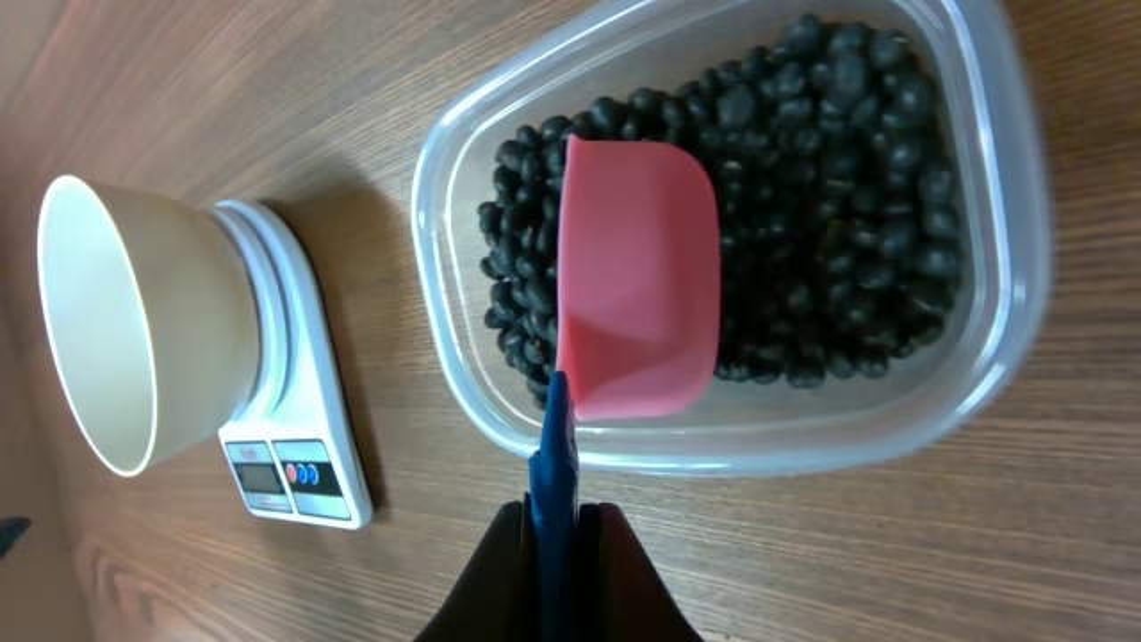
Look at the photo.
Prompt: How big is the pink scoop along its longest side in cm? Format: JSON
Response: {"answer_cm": 6.6}

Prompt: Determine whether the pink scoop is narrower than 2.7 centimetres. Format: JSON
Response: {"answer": false}

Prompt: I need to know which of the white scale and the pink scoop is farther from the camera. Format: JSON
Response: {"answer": "white scale"}

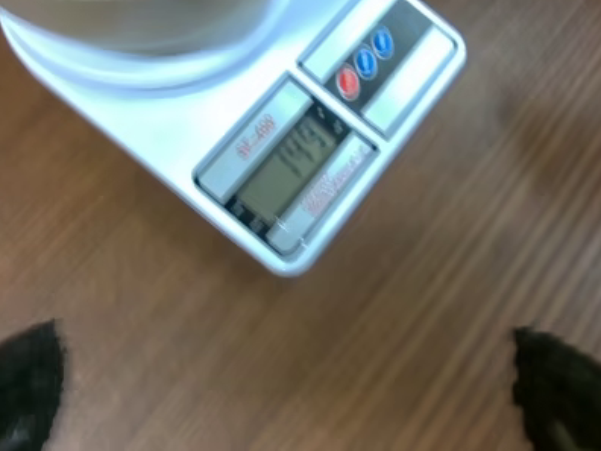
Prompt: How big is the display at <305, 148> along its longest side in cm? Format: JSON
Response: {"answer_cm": 5.2}

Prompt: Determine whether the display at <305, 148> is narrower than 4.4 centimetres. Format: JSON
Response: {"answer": true}

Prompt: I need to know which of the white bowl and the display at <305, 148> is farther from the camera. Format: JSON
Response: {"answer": "display"}

